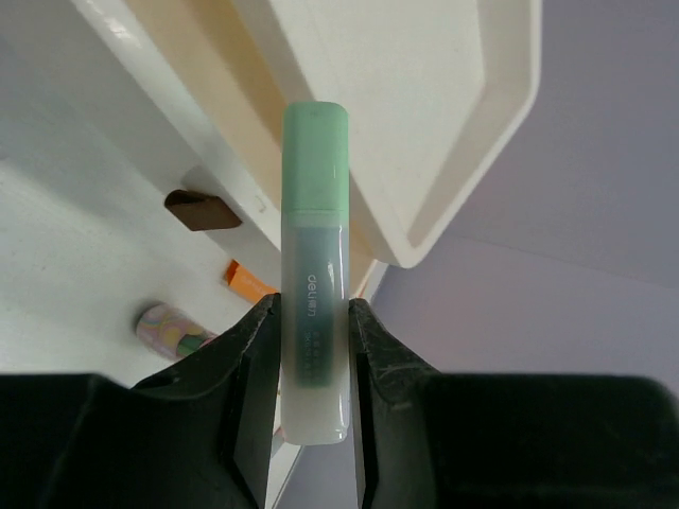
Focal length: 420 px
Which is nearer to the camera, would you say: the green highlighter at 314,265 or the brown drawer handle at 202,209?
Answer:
The green highlighter.
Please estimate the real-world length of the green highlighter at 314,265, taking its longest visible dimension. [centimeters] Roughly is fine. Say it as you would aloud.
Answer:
Eleven centimetres.
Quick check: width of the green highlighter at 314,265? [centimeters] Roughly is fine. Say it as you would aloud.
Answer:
Two centimetres.
